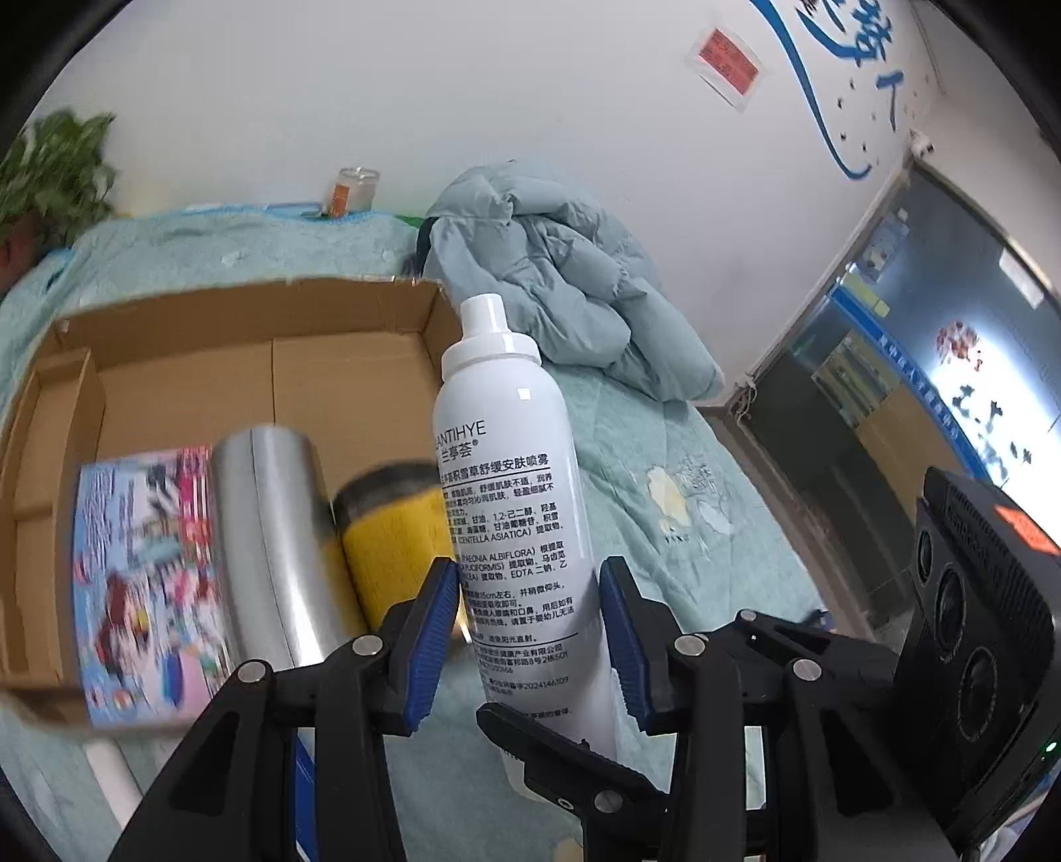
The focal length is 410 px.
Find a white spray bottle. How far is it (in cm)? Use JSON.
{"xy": [511, 465], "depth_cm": 11.3}
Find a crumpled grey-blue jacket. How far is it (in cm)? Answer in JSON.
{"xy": [564, 299], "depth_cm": 48.5}
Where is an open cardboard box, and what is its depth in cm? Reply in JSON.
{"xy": [199, 372], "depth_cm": 29.1}
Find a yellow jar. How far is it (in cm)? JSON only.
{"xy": [392, 531], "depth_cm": 21.4}
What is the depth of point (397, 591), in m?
0.204
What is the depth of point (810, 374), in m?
1.984
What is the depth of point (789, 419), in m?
2.126
